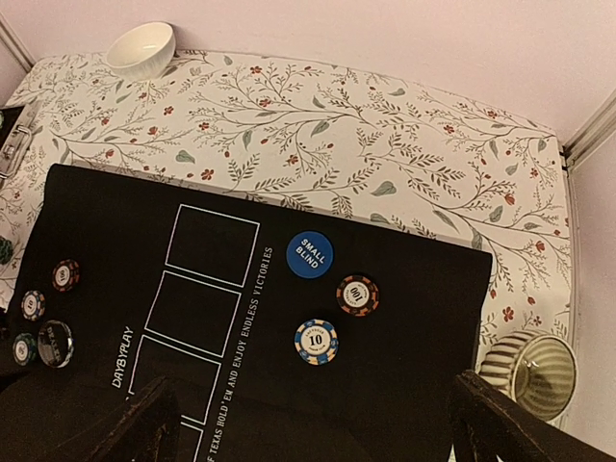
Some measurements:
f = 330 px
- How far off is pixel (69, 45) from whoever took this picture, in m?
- 0.496 meters.
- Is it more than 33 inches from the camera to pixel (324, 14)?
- Nope.
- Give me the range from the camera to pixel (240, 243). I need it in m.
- 0.346 meters.
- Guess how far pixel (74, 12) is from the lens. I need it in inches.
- 16.2 inches.
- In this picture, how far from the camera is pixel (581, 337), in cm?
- 32.9 centimeters.
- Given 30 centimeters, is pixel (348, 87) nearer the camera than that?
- Nope.
